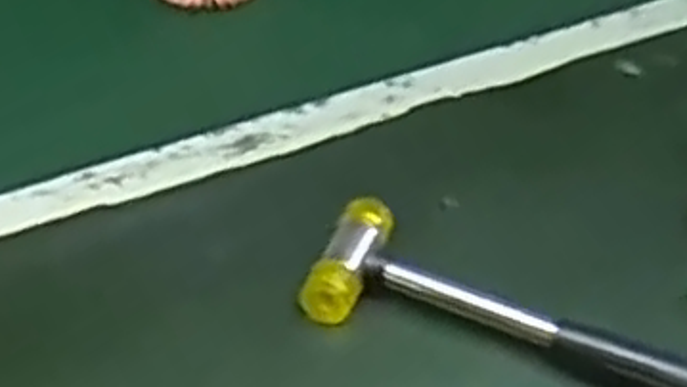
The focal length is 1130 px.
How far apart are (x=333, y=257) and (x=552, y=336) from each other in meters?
0.102

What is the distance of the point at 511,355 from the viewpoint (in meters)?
0.505

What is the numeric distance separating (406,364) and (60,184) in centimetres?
20.1

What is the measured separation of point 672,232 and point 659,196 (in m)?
0.027

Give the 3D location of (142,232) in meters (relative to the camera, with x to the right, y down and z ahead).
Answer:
(-0.095, 0.018, 0.534)

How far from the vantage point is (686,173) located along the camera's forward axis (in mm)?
594

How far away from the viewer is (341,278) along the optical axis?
19.93 inches

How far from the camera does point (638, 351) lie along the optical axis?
49.1 cm

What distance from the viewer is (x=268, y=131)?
612 millimetres

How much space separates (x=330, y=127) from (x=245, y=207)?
77 mm

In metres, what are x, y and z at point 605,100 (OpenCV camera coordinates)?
(0.146, -0.052, 0.631)

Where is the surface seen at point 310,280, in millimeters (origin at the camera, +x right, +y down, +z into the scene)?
(-15, 39, 508)

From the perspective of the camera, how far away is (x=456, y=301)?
507 mm

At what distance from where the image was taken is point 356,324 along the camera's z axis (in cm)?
51.7

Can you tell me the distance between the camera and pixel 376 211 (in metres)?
0.533

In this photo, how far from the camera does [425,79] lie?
65.9 centimetres

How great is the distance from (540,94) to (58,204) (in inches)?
10.42

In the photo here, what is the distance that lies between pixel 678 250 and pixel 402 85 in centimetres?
18.1
